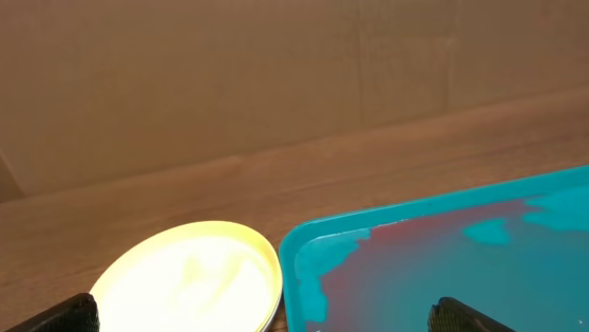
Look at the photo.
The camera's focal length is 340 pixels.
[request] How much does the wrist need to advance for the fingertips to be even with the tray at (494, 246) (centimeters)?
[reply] 18.2 cm.
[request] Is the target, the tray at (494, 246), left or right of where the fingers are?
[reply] Right.
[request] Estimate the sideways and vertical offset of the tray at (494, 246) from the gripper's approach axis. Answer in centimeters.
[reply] Right by 20.6 cm, then down by 10.7 cm.
